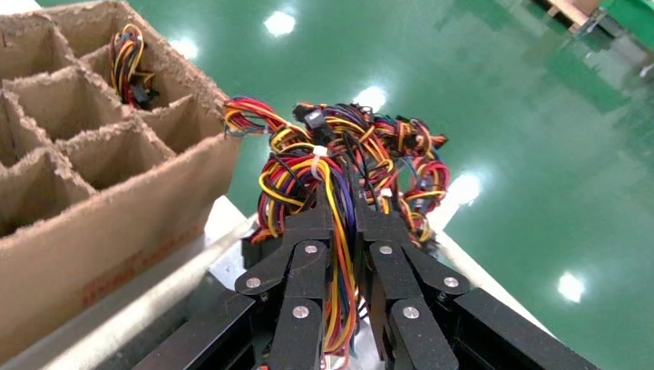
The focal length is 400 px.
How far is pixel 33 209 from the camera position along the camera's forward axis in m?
0.428

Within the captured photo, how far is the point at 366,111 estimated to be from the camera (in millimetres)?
462

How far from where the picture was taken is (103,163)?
46.3 cm

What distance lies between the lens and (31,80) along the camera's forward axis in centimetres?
42.3

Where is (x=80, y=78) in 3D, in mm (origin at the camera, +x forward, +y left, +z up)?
(467, 297, 128)

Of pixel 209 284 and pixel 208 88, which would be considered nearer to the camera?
pixel 209 284

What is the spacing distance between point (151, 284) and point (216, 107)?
0.960 feet

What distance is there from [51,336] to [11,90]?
0.302m

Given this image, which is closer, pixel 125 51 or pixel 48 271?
pixel 48 271

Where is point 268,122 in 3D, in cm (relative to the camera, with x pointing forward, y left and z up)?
(39.3, 5.9, 6.2)

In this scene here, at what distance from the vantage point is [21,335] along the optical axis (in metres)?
0.422

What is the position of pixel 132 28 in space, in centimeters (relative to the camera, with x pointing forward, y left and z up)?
(49.8, 24.7, 19.9)

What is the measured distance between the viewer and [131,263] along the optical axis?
1.692 ft

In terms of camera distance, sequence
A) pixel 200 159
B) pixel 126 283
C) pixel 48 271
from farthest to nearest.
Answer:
1. pixel 126 283
2. pixel 200 159
3. pixel 48 271

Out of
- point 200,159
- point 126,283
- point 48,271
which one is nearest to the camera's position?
point 48,271

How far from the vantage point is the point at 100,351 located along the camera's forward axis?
1.114 ft

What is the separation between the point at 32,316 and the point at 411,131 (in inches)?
18.44

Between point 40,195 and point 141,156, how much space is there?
114 millimetres

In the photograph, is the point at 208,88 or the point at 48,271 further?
the point at 208,88

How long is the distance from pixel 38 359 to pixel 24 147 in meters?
0.259

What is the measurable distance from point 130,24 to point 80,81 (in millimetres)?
111

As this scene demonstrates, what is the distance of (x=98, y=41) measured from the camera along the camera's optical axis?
0.537 metres

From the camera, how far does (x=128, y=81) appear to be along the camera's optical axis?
0.497 metres
